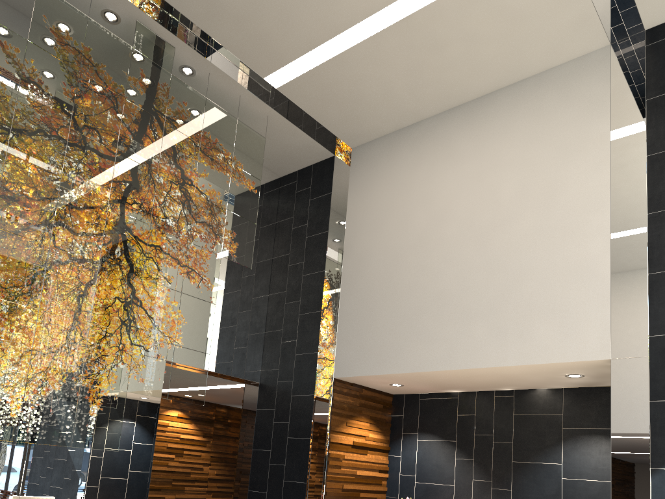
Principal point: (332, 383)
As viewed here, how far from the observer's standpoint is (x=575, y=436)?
20.6 feet

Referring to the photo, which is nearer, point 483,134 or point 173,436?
point 483,134

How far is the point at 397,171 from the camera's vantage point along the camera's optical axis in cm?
693

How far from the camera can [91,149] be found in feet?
17.0

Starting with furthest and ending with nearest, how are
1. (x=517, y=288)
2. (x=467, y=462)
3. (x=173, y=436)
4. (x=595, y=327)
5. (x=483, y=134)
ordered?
(x=173, y=436)
(x=467, y=462)
(x=483, y=134)
(x=517, y=288)
(x=595, y=327)

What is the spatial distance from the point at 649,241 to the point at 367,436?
3969 mm

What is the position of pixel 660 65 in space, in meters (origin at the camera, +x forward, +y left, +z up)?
(5.11, -2.99, 2.90)

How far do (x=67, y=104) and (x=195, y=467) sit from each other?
6828 millimetres

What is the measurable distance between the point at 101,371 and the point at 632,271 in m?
4.87

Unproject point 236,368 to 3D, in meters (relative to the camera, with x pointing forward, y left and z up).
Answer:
(7.59, 1.30, 0.21)

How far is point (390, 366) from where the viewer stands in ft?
21.3

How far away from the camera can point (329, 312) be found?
7.26 metres

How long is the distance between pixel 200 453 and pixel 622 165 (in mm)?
8197

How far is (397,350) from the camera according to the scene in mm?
6449

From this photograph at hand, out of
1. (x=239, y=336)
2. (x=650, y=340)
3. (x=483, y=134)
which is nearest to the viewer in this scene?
(x=650, y=340)

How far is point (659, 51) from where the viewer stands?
5137 mm

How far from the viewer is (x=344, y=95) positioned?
6.49 metres

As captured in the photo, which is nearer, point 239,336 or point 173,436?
point 239,336

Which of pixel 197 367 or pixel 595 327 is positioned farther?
pixel 197 367

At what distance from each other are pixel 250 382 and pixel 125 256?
2911 millimetres

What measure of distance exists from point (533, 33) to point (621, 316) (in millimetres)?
2883

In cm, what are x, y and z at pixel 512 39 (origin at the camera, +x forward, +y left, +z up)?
(549, -176, 337)

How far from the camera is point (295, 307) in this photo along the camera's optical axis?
25.3 ft
